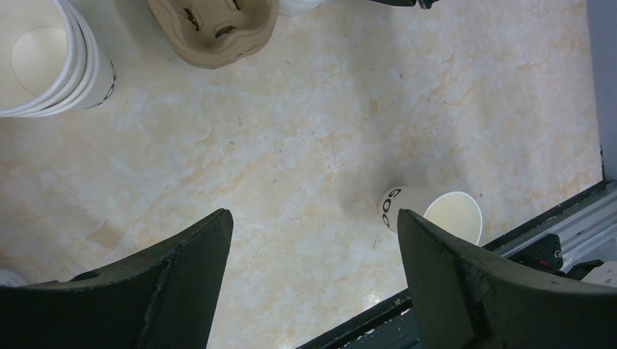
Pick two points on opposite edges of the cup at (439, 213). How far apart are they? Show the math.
Actual size ≈ 12.4 cm
Endpoints: (380, 205), (482, 220)
Apparent size = √((482 − 380)² + (220 − 205)²) = 103 px
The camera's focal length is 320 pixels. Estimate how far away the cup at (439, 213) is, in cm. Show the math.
Distance = focal length × actual size ÷ apparent size = 320 × 12.4 ÷ 103 = 38.5 cm
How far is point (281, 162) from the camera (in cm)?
38.9
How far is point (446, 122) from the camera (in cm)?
45.9
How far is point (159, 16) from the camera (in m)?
0.259
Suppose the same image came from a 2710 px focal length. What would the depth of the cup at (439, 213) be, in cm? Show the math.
Distance = focal length × actual size ÷ apparent size = 2710 × 12.4 ÷ 103 = 326.3 cm
